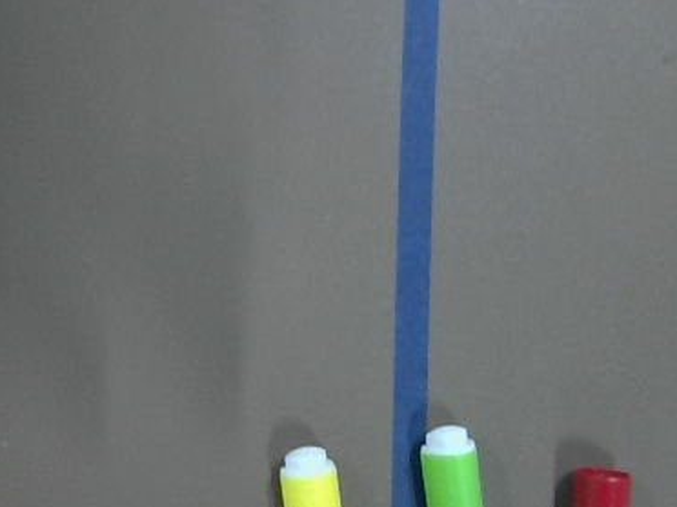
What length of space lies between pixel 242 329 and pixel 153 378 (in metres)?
0.031

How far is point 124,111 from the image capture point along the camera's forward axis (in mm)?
259

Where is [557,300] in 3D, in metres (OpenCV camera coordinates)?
(0.071, 0.016, 0.281)

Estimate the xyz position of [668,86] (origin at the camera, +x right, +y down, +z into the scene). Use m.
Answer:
(0.109, -0.055, 0.291)

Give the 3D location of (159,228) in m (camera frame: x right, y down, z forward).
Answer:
(-0.055, -0.008, 0.259)

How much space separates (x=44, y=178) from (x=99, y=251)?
27mm

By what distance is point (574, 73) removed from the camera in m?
0.285

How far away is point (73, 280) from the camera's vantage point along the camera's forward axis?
254 mm

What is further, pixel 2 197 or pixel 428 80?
pixel 428 80

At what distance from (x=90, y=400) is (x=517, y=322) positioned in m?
0.138

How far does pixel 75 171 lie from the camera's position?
255 millimetres

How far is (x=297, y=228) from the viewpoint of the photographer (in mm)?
267

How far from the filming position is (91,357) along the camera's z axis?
0.831 feet

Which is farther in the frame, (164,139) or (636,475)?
(636,475)

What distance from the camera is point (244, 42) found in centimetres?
26.7

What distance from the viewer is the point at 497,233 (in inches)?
10.96

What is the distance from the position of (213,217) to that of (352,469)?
0.091m

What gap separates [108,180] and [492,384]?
13.8 cm

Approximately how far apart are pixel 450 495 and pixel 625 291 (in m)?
0.090

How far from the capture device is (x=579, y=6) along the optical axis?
0.940 ft

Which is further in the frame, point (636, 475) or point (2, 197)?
point (636, 475)
